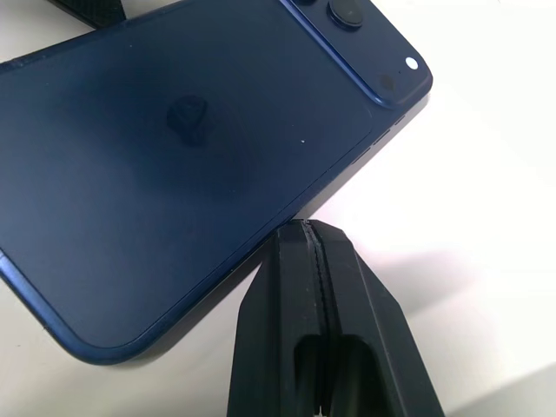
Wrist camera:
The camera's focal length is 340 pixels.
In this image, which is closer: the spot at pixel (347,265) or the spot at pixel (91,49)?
spot at pixel (347,265)
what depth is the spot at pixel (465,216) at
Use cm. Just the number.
12.4
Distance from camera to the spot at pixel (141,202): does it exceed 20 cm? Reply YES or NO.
NO
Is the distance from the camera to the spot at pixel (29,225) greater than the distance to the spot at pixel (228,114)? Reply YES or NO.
NO
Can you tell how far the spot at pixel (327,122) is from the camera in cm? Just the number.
10.7
